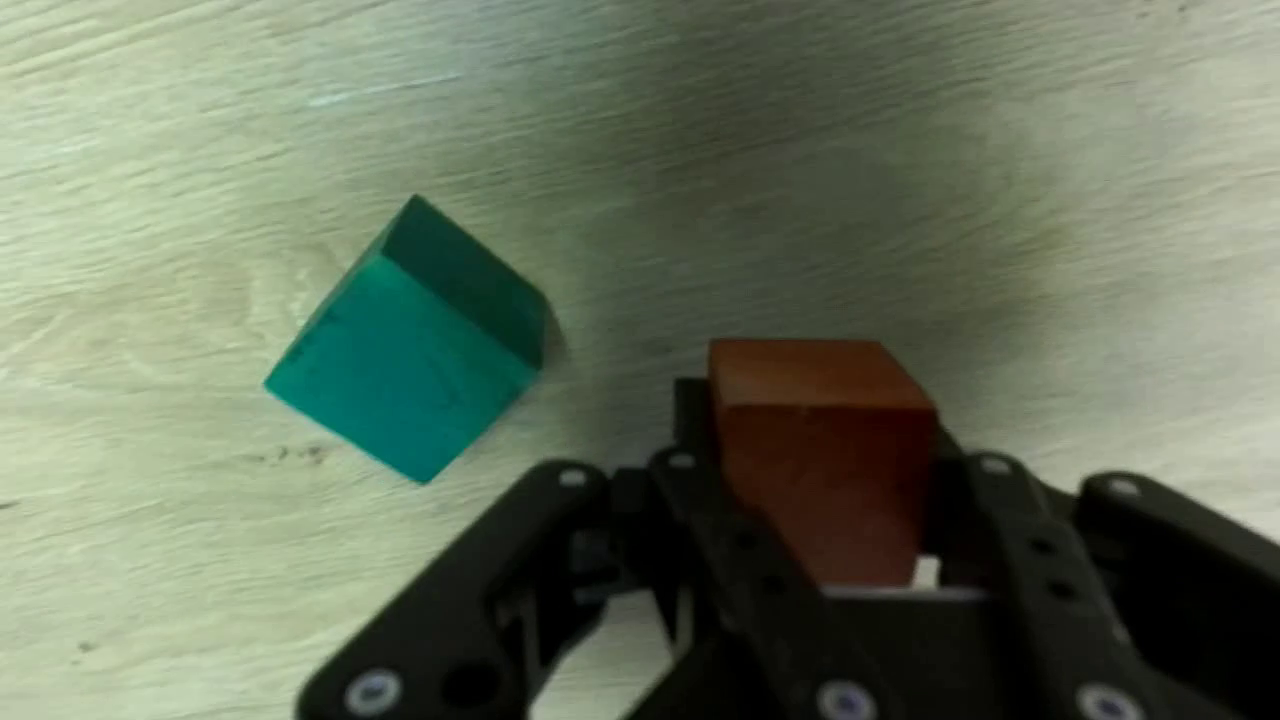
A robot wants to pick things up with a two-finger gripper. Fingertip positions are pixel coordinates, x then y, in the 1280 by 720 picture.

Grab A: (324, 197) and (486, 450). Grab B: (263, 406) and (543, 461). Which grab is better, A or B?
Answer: A

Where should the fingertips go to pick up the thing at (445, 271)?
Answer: [[278, 234], [545, 411]]

